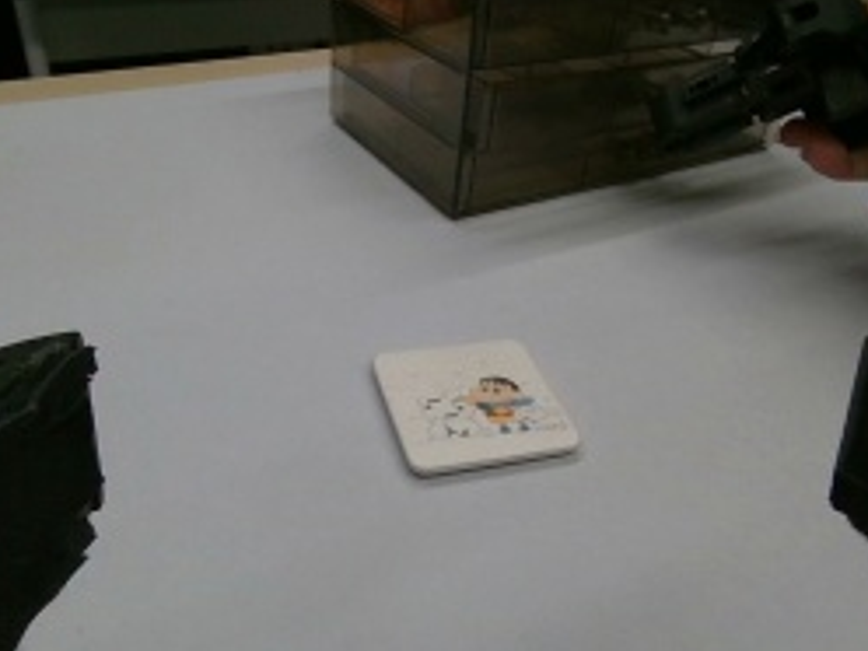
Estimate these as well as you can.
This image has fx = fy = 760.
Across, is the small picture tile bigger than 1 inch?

yes

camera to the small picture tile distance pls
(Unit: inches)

9.9 inches

